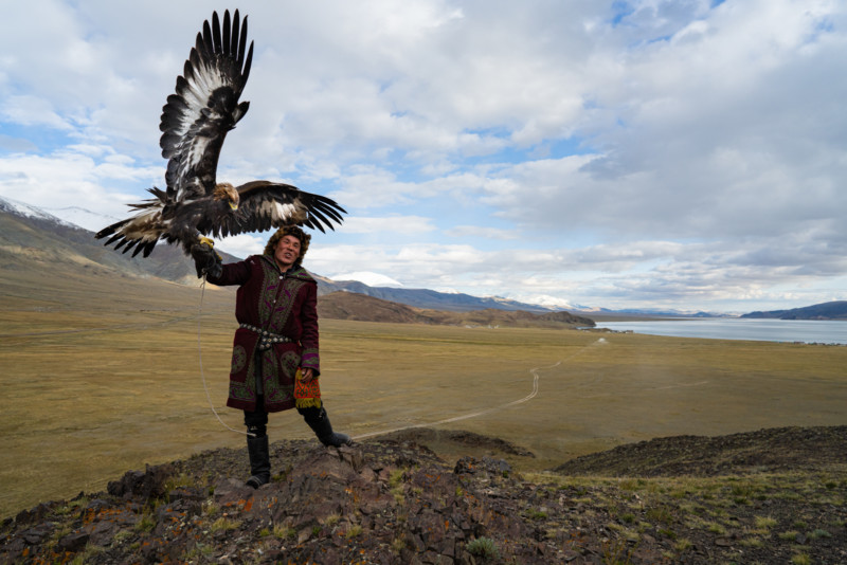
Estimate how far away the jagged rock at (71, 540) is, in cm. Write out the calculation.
Edge pixels: (58, 542), (87, 542)
Actual span ≈ 25.9 cm
Span in pixels = 87 - 58 = 29 px
Focal length ≈ 410 px
Distance = focal length · actual span / span in pixels = 410 · 25.9 / 29 = 366.2 cm
